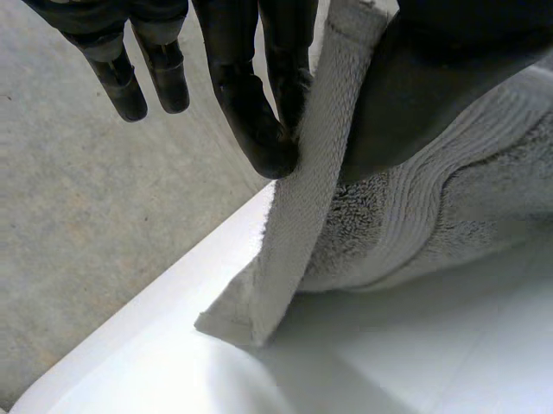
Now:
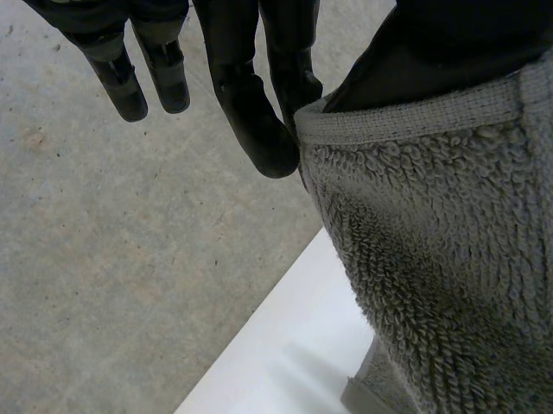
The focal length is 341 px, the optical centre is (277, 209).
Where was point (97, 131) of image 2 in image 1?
[51, 83]
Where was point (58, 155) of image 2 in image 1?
[9, 98]
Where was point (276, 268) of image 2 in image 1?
[197, 232]
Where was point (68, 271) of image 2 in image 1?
[8, 205]
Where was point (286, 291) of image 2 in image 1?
[201, 252]
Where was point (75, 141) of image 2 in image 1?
[28, 88]
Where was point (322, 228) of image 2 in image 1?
[243, 205]
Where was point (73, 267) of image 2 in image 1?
[13, 203]
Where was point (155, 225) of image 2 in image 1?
[95, 178]
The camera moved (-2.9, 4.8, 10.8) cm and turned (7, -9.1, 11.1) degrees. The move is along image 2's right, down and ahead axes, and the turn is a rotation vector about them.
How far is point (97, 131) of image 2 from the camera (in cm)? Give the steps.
Same point in image 1: (51, 83)
Lens distortion: small
With the camera's turn undone = (51, 83) rotated by (-7, 9.1, -11.1) degrees = (113, 172)
Shift in y = 172 - 131 = 41 px
Pixels from centre = 172 - 209 = -37 px
Depth = (focal length * move down - pixels from centre * move ahead) / shift = (341 * 4.8 - (-37) * 10.8) / 41 = (1636.8 - (-399.6)) / 41 = 2036.4 / 41 = 49.7 cm
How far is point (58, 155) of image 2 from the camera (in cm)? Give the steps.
Same point in image 1: (9, 98)
Lens distortion: small
With the camera's turn undone = (9, 98) rotated by (-7, 9.1, -11.1) degrees = (82, 193)
Shift in y = 193 - 155 = 38 px
Pixels from centre = 193 - 209 = -16 px
Depth = (focal length * move down - pixels from centre * move ahead) / shift = (341 * 4.8 - (-16) * 10.8) / 38 = (1636.8 - (-172.8)) / 38 = 1809.6 / 38 = 47.6 cm
